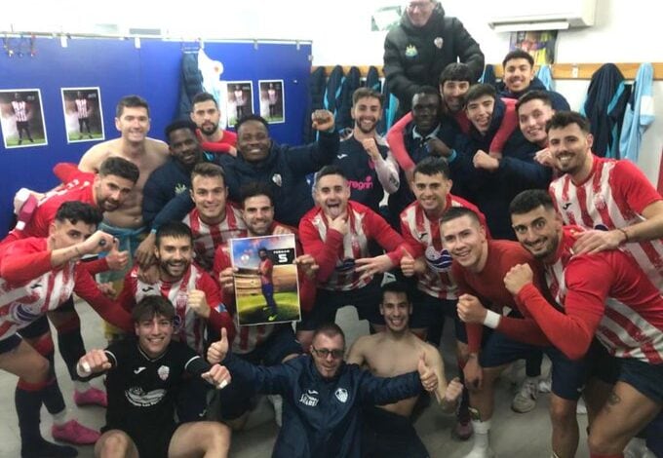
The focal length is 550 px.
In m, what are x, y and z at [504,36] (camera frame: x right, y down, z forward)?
(1.55, -1.73, 4.90)

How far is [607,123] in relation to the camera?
419cm

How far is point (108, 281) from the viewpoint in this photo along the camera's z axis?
10.4 ft

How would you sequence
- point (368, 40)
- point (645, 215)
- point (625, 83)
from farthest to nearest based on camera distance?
point (368, 40), point (625, 83), point (645, 215)

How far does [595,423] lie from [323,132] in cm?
189

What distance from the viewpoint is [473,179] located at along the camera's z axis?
2.96 metres

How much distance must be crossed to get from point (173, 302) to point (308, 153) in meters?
1.15

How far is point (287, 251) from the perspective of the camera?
267 centimetres

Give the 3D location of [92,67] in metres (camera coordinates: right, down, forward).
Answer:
(-2.01, -1.35, 4.58)

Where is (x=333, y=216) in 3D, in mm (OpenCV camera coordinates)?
(13, -64, 2869)

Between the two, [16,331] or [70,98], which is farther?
[70,98]

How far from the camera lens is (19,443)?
2633 millimetres

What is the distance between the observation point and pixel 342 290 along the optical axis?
2988 millimetres

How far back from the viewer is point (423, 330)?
2.93 meters

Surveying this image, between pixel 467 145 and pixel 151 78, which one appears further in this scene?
pixel 151 78

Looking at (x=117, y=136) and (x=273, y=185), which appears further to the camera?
(x=117, y=136)

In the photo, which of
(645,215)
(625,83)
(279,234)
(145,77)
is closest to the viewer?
(645,215)

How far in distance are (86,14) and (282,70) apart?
2679 millimetres

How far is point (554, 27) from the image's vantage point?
4391mm

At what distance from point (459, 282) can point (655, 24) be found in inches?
116

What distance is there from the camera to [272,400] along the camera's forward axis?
2859 mm

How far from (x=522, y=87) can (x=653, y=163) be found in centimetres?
163

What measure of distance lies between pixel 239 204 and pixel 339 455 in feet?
4.63
